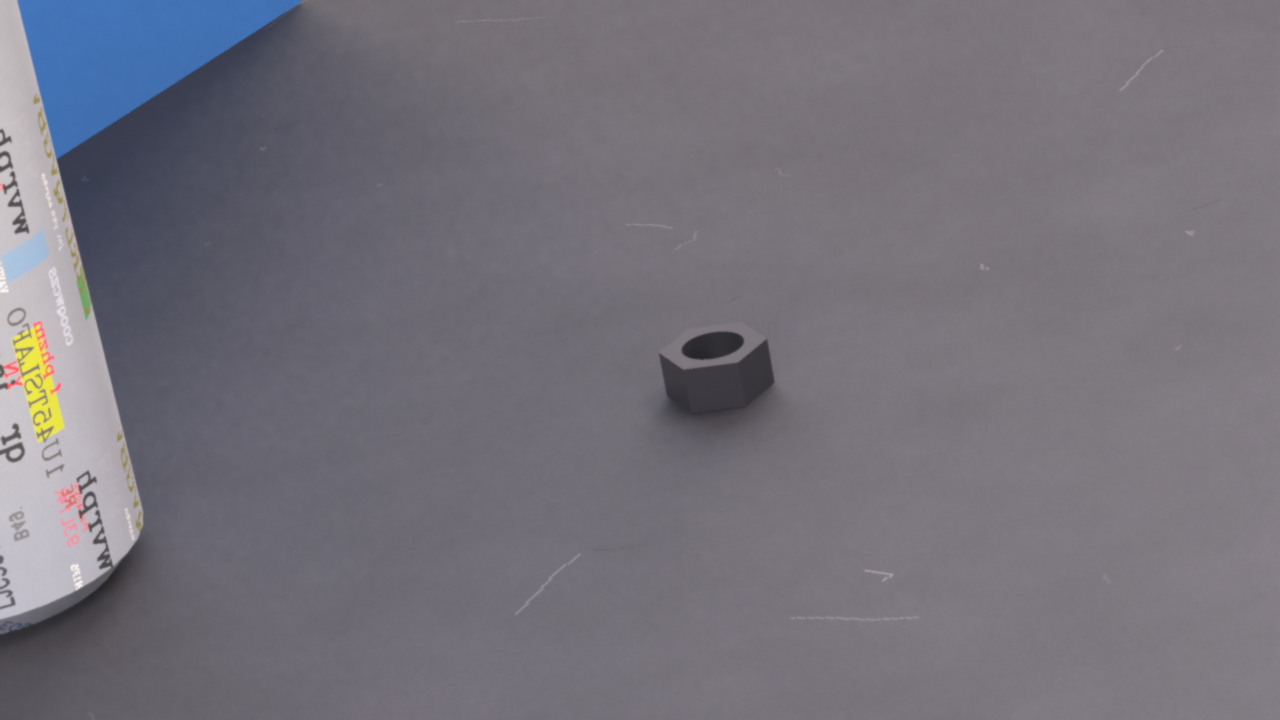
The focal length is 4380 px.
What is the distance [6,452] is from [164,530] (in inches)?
2.23

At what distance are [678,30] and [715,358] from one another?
8.06 inches

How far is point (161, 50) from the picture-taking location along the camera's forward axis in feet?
3.62

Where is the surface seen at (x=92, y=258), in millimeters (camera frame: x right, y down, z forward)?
(-126, -23, 1012)

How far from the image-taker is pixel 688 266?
949mm

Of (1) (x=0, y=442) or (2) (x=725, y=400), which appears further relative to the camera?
(2) (x=725, y=400)

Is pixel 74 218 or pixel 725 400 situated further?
pixel 74 218

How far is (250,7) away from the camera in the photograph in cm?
113.1

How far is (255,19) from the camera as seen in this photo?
1.13m

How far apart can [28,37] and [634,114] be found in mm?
151

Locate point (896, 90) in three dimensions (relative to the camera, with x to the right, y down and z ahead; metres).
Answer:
(0.060, -0.063, 1.021)

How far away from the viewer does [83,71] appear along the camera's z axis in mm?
1080

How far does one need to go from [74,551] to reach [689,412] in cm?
12.8

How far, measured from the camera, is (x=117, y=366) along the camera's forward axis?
37.52 inches

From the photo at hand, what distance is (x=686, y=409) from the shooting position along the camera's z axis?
883 mm

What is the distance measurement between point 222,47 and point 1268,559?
41.9 cm

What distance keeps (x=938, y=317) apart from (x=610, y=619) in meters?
0.13

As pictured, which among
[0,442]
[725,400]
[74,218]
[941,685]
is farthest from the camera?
[74,218]

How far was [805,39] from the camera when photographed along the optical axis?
3.480 ft

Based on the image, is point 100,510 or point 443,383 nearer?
point 100,510

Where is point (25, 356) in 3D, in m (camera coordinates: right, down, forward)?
(-0.116, -0.001, 0.824)

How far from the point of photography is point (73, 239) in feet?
2.76

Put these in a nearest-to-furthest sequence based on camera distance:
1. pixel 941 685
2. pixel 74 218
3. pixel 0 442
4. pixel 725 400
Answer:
1. pixel 941 685
2. pixel 0 442
3. pixel 725 400
4. pixel 74 218
